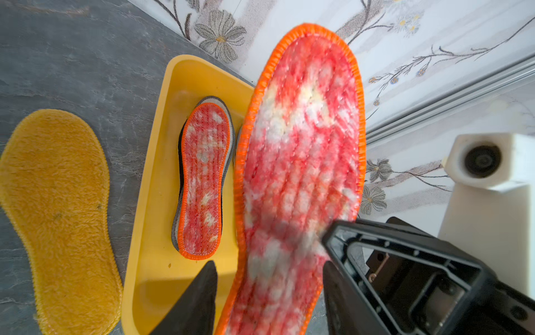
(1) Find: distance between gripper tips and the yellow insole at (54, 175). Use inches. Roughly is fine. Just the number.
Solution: 10
